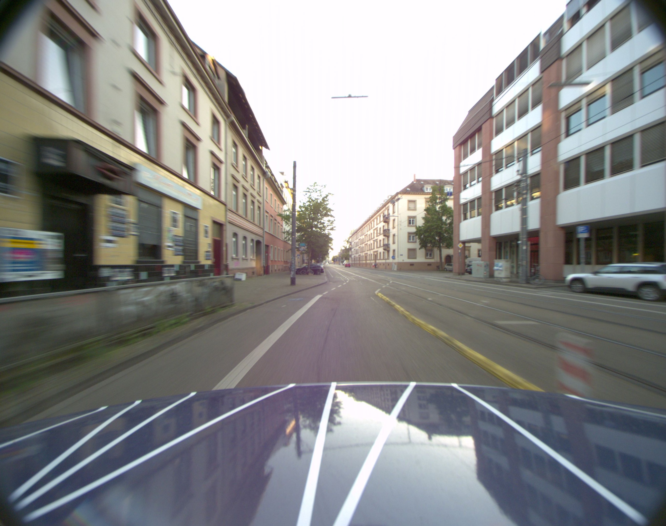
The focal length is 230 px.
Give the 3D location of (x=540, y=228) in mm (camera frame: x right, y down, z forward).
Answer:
(14492, -2604, 16438)

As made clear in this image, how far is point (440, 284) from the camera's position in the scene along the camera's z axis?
16.8 meters

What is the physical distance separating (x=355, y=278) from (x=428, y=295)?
11.9 m

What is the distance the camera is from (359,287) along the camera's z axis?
50.1 ft

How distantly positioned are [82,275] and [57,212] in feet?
5.56

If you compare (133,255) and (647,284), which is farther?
(647,284)

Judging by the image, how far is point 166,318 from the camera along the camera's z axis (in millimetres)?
5088

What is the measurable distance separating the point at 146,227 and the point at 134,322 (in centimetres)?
581

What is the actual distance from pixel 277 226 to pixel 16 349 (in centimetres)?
3162

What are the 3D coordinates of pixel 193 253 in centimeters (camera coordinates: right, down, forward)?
(-699, -59, 1161)

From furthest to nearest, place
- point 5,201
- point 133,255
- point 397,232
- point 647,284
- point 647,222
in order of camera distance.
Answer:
1. point 397,232
2. point 647,222
3. point 647,284
4. point 133,255
5. point 5,201

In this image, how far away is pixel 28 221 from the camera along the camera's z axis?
5.10m

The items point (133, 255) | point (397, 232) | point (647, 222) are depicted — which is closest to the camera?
point (133, 255)

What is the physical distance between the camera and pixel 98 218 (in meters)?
6.69

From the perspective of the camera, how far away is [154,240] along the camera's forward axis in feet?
29.3

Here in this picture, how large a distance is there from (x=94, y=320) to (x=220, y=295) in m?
3.53

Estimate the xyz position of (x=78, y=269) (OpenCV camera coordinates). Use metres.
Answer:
(-6.89, 0.10, 6.30)

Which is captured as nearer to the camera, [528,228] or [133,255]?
[133,255]

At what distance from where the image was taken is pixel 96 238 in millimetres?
6644

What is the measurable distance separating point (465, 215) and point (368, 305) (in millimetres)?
23112

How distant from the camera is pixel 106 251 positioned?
274 inches

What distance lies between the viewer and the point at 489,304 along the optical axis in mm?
8929

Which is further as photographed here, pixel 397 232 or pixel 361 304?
pixel 397 232
